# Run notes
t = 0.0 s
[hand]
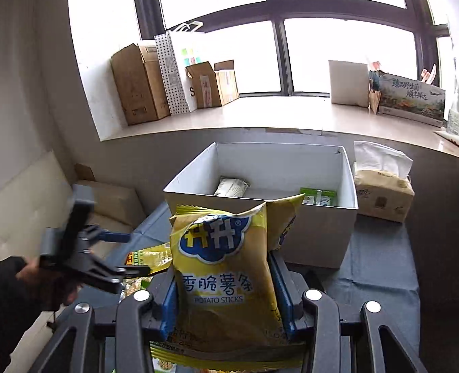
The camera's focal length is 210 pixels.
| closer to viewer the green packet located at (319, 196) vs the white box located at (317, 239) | The white box |
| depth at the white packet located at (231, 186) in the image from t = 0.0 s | 17 inches |
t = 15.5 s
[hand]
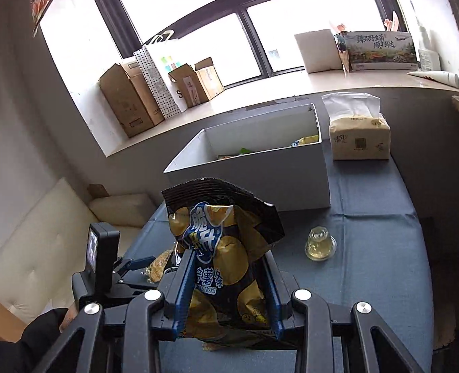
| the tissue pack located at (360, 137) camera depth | 14 inches |
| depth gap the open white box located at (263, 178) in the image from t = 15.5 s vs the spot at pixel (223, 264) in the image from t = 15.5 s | 9 inches |
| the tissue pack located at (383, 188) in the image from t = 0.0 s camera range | 12 inches |
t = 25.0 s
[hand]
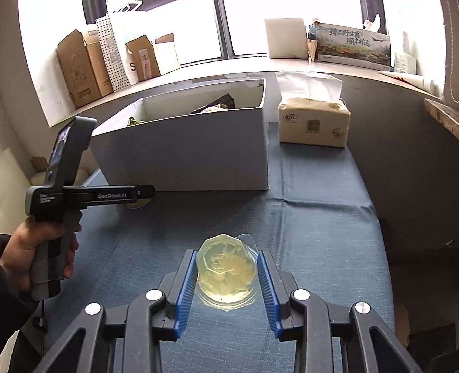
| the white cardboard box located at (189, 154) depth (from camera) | 11 inches |
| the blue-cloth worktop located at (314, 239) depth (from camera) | 8 inches |
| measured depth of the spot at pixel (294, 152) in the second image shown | 11 inches |
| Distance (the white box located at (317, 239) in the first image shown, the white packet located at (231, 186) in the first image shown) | 9 inches |
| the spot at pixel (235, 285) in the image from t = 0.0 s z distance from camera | 4 inches |
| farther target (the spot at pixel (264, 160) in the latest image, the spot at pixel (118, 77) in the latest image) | The spot at pixel (118, 77) in the latest image |
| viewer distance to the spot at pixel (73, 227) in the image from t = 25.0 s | 7 inches |
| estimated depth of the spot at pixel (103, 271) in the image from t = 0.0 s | 8 inches |
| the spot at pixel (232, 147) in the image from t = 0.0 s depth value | 18 inches |
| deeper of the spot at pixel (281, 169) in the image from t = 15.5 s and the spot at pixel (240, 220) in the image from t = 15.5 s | The spot at pixel (281, 169) in the image from t = 15.5 s |
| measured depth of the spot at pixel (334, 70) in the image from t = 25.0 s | 17 inches |
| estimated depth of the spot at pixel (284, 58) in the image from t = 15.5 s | 35 inches |
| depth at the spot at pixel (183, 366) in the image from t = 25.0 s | 5 inches |
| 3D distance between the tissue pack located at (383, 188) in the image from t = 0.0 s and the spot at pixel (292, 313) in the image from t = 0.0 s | 14 inches |
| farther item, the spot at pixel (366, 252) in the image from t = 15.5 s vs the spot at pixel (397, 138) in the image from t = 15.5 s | The spot at pixel (397, 138) in the image from t = 15.5 s |
